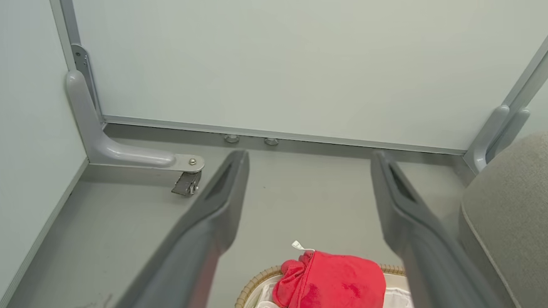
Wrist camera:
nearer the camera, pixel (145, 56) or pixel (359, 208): pixel (145, 56)
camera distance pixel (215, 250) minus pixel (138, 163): -54 centimetres
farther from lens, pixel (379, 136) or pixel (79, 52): pixel (379, 136)
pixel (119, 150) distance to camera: 60 centimetres
